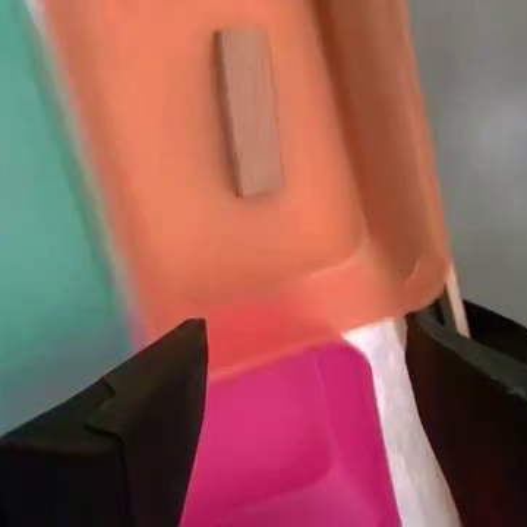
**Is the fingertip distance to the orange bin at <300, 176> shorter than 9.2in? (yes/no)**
Yes.

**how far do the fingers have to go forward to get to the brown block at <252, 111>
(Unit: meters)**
0.146m.

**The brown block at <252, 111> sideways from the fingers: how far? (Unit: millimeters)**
Left: 12mm.

